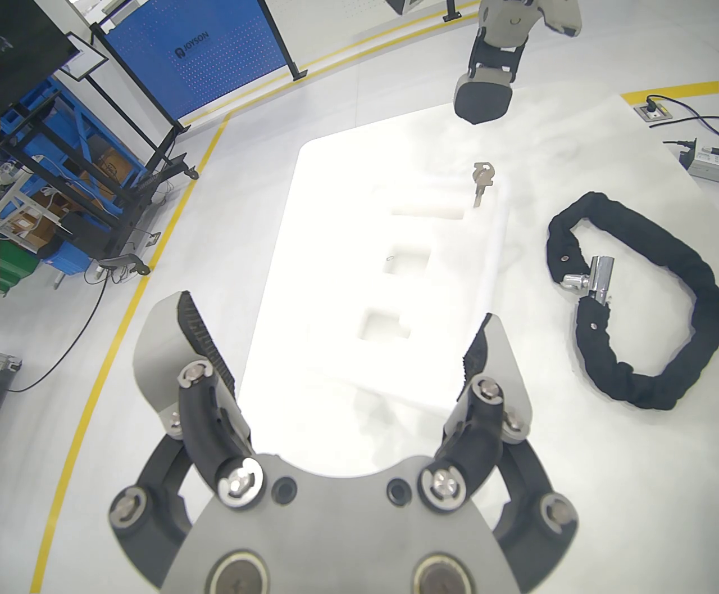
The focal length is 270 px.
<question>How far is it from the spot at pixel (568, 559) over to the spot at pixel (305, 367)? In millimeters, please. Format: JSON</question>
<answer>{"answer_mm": 296}</answer>
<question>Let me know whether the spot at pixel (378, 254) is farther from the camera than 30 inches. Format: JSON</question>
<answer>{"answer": false}</answer>
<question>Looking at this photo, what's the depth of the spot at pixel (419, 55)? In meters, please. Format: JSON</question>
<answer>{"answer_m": 1.966}</answer>
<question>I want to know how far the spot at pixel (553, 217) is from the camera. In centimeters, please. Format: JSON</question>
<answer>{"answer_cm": 31.8}</answer>
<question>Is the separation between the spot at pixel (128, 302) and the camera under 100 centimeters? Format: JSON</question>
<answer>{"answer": false}</answer>
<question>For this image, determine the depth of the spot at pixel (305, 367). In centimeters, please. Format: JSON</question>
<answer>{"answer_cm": 34.0}</answer>
